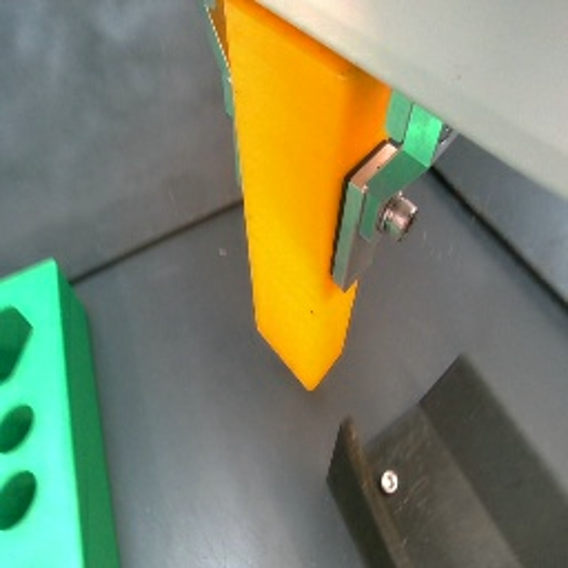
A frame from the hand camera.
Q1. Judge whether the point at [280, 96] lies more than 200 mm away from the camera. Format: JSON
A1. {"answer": false}

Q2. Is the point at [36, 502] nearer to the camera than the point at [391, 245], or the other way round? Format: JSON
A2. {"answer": "point at [36, 502]"}

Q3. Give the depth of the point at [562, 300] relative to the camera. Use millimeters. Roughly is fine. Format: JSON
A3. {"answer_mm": 281}

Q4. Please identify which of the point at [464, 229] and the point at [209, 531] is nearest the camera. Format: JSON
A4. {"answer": "point at [209, 531]"}

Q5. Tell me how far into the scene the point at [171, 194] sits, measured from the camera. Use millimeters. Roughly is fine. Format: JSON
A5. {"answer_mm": 321}

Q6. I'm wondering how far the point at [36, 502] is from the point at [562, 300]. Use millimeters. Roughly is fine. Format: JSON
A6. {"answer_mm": 379}

